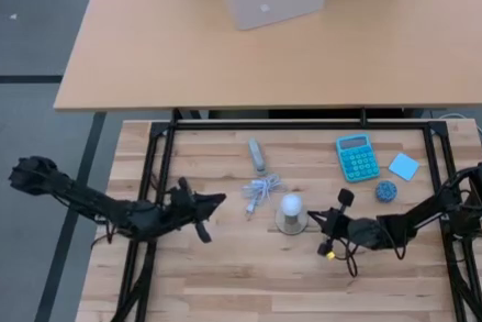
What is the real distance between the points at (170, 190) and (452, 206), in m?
0.619
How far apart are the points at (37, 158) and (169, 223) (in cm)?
33.9
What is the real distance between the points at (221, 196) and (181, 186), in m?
0.102
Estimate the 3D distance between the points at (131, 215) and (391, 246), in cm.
60.1
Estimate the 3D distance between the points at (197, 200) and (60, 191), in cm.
29.9
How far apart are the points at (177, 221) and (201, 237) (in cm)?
7.7
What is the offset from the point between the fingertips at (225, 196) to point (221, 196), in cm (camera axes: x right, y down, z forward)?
-1.0, 0.0, -0.8
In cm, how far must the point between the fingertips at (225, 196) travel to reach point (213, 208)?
4.3
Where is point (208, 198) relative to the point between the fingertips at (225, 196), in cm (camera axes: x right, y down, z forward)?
-4.1, 0.5, -1.6
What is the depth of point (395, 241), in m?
0.842
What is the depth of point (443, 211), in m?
0.708
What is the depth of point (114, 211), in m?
0.836
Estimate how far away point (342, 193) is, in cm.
91.5
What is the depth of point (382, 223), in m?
0.849
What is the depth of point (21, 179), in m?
0.790
